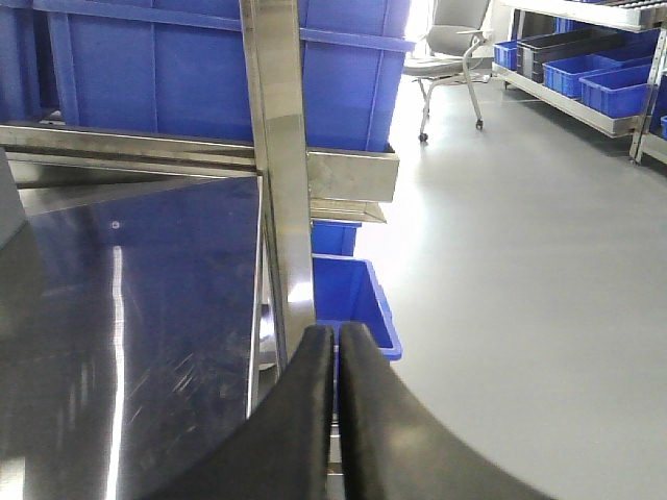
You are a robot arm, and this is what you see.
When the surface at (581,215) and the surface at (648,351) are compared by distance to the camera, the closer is the surface at (648,351).
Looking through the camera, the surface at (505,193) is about 2.49 meters away.
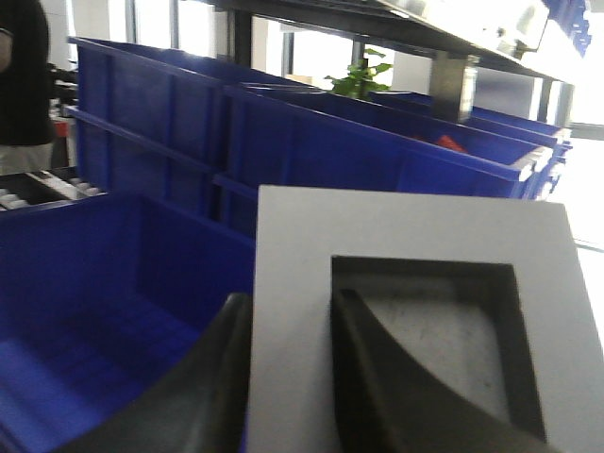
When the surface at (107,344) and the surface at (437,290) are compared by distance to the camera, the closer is the surface at (437,290).
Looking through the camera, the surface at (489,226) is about 0.13 meters away.
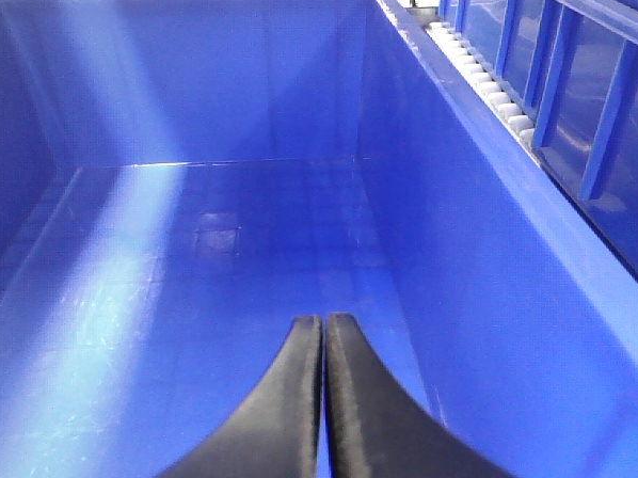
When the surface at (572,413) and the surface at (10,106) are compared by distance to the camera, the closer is the surface at (572,413).
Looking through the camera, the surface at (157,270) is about 0.42 meters away.
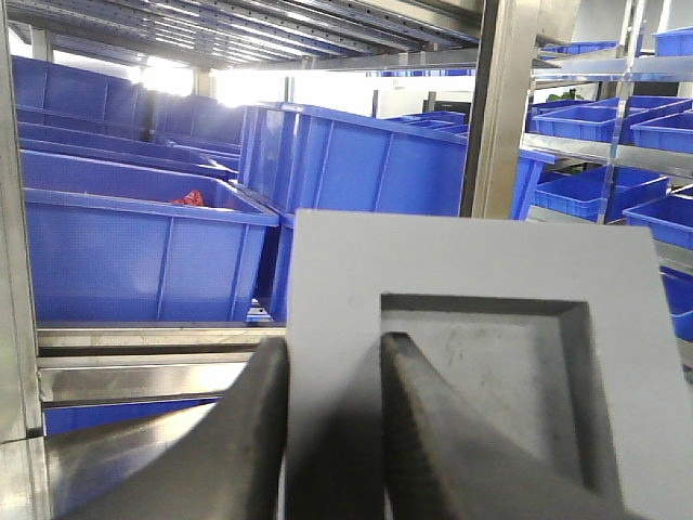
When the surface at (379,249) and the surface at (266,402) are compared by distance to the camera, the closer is the surface at (266,402).
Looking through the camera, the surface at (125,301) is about 0.69 meters away.
